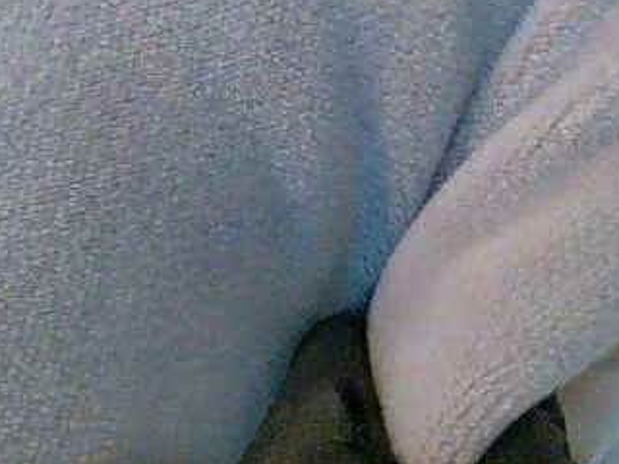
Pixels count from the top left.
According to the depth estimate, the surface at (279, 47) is 3.0 in from the camera.
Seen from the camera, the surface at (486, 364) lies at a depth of 2.6 in.
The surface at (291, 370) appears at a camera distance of 3.2 in.
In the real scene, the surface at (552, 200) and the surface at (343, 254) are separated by 1.0 in, point to point.
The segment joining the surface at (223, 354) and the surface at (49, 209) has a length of 0.9 in.
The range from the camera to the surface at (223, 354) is 3.1 in.
